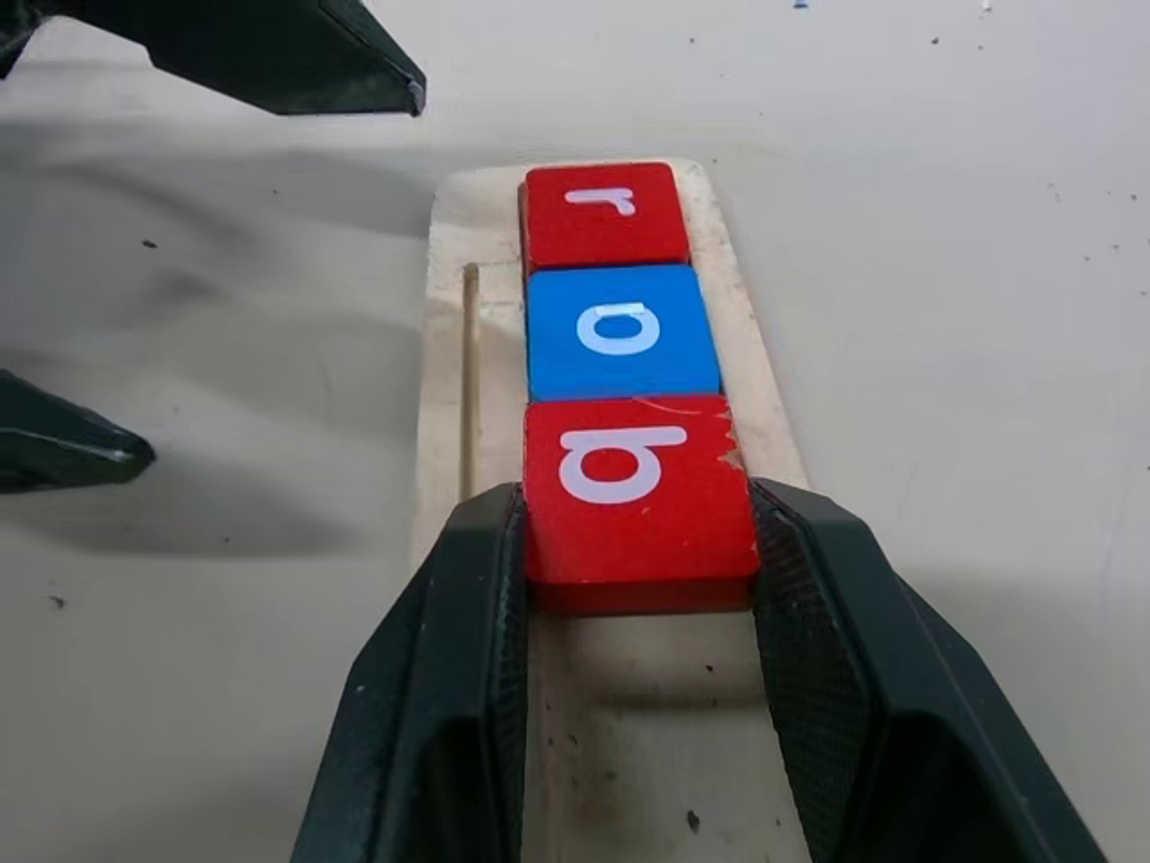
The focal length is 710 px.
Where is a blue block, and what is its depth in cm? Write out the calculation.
Position in the image: (613, 331)
Edges: (526, 337), (708, 328)
Size in pixels = √((708 − 526)² + (337 − 328)²) = 182 px
Actual size ≈ 3.1 cm
Depth = focal length × actual size ÷ size in pixels = 710 × 3.1 ÷ 182 = 12.1 cm
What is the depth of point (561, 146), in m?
0.172
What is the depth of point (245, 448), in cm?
12.1
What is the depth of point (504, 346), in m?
0.129
